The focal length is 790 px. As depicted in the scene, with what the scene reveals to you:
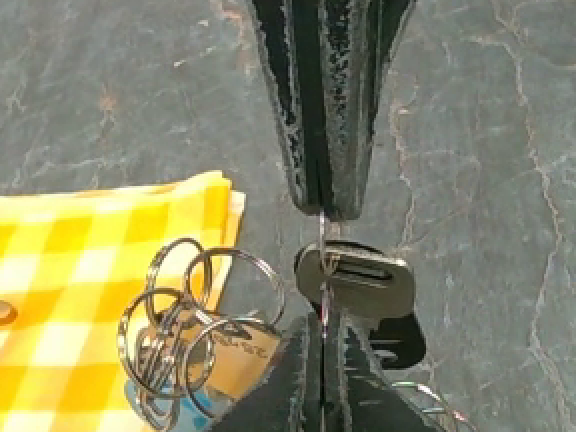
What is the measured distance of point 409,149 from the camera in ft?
1.396

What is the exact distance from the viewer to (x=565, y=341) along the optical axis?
317mm

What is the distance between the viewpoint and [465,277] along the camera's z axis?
355 millimetres

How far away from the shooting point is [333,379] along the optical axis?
11.2 centimetres

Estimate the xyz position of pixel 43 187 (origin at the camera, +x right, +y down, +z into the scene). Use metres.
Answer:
(-0.154, -0.018, 0.506)

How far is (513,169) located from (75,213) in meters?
0.249

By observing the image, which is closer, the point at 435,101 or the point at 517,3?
the point at 435,101

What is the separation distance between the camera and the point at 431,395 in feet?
1.040

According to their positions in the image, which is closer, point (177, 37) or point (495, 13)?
point (495, 13)

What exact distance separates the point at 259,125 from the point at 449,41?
12.8cm

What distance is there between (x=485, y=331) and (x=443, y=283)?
0.034 m

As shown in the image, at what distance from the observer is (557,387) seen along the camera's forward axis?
11.99 inches

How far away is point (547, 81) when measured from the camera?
42.9 centimetres

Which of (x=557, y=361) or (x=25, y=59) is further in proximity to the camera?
(x=25, y=59)

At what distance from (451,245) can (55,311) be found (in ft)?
0.682

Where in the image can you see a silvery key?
(359,283)

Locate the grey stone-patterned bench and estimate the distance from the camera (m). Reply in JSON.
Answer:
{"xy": [545, 115], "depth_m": 0.411}

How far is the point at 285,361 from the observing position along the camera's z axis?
12.0cm

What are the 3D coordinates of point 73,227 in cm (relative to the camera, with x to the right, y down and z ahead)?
(-12.3, 0.7, 45.7)
